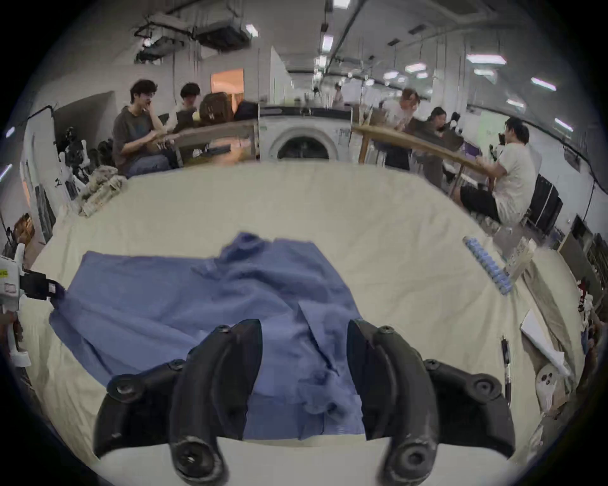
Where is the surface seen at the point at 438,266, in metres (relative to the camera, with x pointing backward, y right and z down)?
(-0.294, 0.269, 0.046)

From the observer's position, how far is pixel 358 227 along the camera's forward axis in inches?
14.65

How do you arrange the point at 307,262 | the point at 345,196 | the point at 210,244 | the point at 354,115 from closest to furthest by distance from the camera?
the point at 307,262 < the point at 210,244 < the point at 345,196 < the point at 354,115

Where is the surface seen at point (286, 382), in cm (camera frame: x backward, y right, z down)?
(-14.7, -1.8, 14.1)

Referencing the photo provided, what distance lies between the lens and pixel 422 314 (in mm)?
218

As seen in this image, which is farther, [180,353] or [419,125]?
[419,125]

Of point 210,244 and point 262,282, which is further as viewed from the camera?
point 210,244

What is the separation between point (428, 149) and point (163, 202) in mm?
1501

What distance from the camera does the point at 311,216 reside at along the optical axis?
392 millimetres

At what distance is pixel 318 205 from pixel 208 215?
0.27 meters

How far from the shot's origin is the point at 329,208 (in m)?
0.42

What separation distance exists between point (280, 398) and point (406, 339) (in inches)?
6.78

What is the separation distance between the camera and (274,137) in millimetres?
1014

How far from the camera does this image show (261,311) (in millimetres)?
199

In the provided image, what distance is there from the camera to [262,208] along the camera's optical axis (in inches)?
16.32

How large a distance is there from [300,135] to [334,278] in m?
1.06

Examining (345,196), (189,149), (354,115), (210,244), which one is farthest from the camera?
(189,149)

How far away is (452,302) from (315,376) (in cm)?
25.9

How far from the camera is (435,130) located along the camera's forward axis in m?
1.12

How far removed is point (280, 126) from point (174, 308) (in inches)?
44.05

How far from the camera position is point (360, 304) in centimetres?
23.4

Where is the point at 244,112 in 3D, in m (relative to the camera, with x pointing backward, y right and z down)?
(-1.013, -0.420, -0.926)
